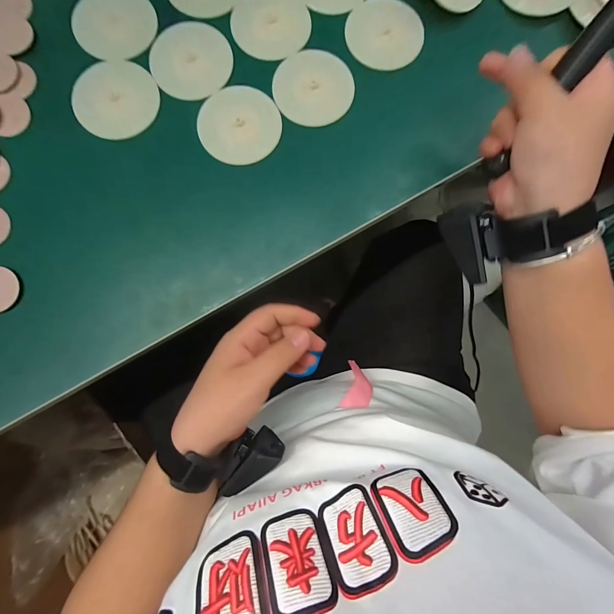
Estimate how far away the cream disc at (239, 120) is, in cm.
30.8
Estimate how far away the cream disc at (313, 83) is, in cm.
31.7
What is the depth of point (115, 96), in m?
0.301
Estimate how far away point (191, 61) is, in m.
0.306
